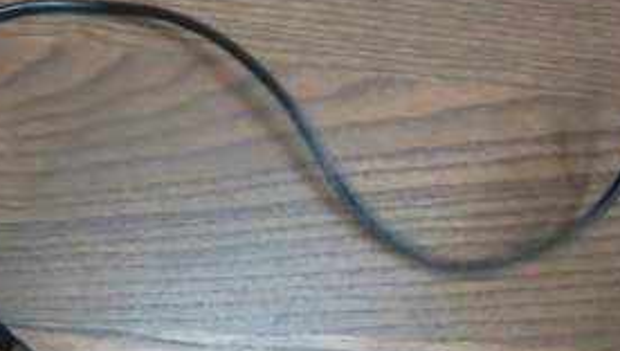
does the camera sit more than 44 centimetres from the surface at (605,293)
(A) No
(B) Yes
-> (A)
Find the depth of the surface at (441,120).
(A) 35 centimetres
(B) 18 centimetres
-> (A)
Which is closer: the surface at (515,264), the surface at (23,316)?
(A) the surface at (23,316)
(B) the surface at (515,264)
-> (A)
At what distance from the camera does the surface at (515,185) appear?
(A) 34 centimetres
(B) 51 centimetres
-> (A)
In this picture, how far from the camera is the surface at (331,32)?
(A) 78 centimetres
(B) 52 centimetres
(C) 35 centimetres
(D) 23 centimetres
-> (C)
